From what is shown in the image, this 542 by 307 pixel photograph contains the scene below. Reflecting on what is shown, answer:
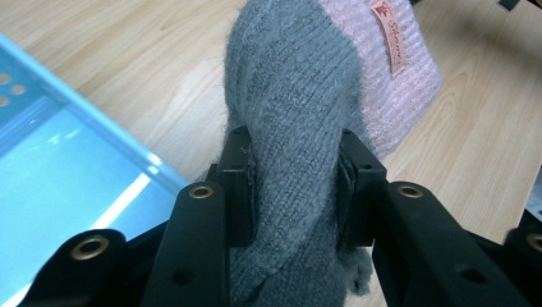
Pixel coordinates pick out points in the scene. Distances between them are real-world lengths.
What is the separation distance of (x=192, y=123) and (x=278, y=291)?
21.3cm

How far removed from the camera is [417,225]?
0.205ft

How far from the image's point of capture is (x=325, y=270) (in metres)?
0.085

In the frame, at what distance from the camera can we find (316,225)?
0.086 metres

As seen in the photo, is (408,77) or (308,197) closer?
(308,197)

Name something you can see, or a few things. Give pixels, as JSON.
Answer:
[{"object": "small label", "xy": [389, 33]}]

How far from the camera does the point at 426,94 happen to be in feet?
0.471

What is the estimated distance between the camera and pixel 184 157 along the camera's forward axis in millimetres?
257

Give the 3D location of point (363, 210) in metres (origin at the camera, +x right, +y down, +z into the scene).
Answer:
(0.027, 0.017, 0.082)

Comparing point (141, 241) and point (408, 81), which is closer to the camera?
point (141, 241)

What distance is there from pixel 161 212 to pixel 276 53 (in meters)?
0.194

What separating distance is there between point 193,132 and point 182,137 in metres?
0.012

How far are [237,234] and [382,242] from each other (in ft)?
0.136

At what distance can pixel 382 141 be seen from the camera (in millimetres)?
126

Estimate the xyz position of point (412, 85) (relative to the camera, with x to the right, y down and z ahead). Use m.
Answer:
(0.071, -0.034, 0.138)

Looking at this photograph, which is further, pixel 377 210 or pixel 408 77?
pixel 408 77

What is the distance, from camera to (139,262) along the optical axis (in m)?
0.067

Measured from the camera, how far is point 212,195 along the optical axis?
0.075m
